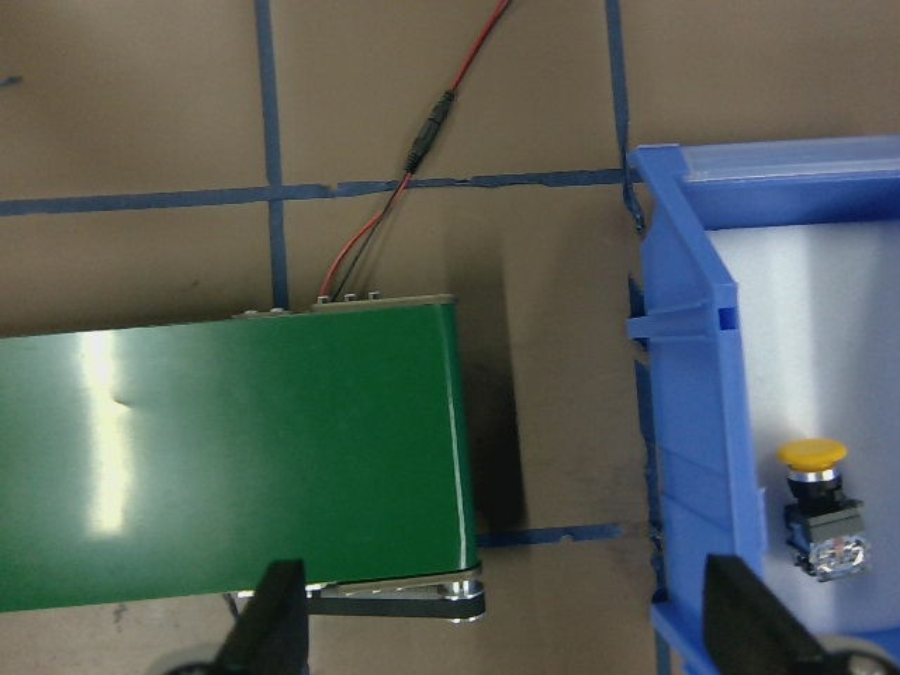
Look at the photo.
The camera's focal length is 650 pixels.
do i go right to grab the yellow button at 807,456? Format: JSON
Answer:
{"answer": true}
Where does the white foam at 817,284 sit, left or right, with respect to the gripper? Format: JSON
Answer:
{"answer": "right"}
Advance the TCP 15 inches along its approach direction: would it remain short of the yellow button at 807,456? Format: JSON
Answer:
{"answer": false}
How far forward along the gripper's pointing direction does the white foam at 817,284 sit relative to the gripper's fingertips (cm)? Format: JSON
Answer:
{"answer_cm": 26.6}
